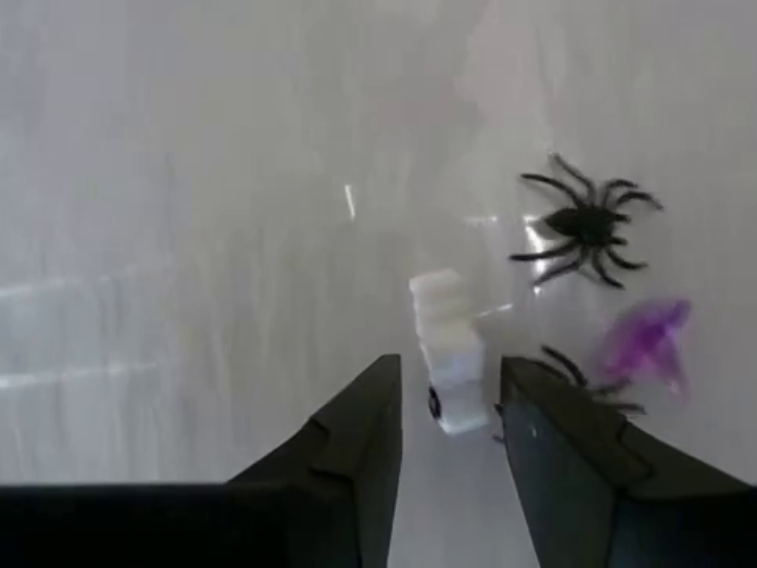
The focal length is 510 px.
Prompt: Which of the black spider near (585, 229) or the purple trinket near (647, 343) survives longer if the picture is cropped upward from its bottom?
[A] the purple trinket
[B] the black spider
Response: B

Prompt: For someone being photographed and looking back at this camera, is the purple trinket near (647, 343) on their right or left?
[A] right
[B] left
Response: B

